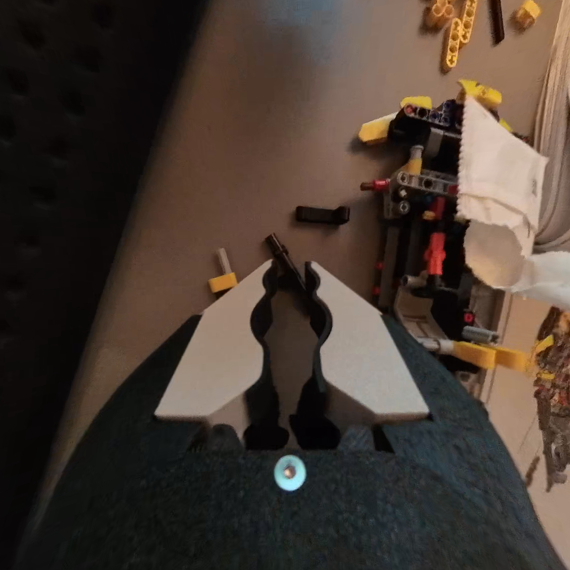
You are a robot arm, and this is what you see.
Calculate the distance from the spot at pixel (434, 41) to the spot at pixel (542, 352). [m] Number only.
0.233
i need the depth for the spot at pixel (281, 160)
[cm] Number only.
16.5
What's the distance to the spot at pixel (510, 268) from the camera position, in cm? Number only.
14.6
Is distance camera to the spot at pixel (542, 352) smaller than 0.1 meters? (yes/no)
no
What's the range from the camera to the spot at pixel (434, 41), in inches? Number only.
7.0
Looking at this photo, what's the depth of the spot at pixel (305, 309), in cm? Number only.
16.7
